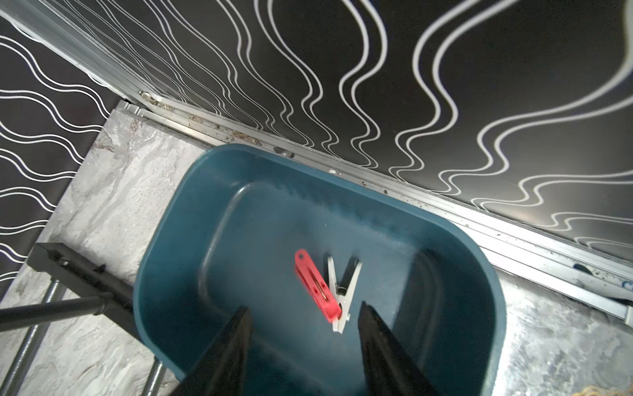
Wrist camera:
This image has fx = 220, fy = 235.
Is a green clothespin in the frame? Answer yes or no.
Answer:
No.
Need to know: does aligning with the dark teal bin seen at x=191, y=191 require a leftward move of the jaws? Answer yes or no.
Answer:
Yes.
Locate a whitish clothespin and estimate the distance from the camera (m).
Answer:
x=350, y=291, 0.196 meters
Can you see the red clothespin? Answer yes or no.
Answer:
Yes.
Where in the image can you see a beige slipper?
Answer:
This photo doesn't show any beige slipper.
